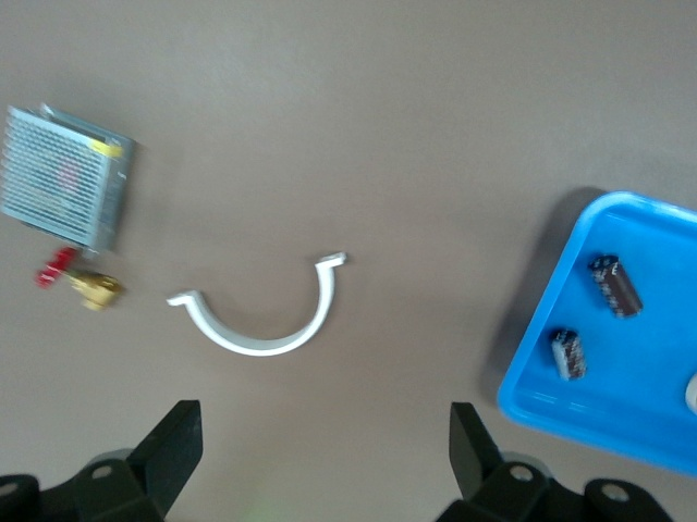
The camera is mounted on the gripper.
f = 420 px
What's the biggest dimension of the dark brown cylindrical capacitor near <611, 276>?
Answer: 6.5 cm.
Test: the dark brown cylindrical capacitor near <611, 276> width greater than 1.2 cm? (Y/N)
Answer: Y.
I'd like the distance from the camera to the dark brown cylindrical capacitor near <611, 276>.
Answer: 41.1 cm.
